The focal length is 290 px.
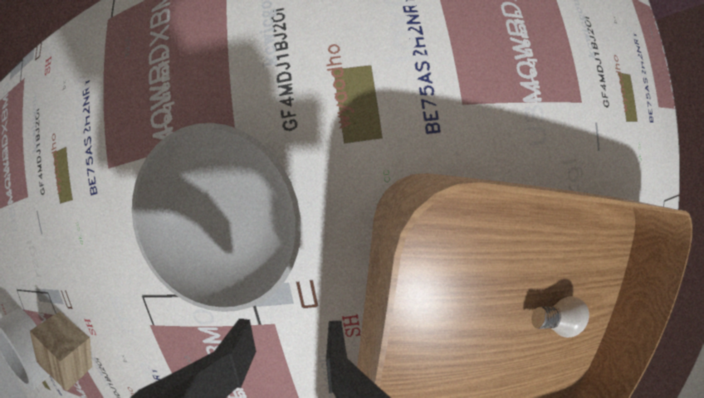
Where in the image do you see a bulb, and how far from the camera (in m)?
(563, 317), 0.162 m

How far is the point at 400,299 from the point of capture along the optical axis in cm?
17.9

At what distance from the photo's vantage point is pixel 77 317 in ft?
0.584

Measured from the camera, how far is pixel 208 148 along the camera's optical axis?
15.4cm

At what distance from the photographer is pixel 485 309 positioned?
18.4 centimetres

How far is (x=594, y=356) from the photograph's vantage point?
0.202 metres

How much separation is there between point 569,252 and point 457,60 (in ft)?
0.542

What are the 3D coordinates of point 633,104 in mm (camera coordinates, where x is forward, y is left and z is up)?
(171, -261, 88)

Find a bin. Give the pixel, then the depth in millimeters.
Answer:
(499, 282), 181 millimeters

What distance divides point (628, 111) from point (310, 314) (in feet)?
1.042

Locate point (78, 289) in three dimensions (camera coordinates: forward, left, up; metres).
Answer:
(0.174, 0.249, -0.083)

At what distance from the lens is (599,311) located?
193 mm

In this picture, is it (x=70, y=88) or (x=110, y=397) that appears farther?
(x=110, y=397)

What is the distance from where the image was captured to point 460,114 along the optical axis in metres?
0.168

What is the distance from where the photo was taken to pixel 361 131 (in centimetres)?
16.7

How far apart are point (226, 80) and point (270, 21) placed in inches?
1.81

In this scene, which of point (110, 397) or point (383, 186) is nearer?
point (383, 186)

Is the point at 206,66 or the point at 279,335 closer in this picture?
the point at 206,66

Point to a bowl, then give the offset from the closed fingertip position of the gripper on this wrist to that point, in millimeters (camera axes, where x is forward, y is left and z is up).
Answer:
(216, 217), offset (47, 56, 51)

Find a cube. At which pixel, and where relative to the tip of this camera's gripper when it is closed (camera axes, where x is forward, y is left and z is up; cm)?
[66,347], offset (3.0, 23.4, -7.3)

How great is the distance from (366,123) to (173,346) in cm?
22.2
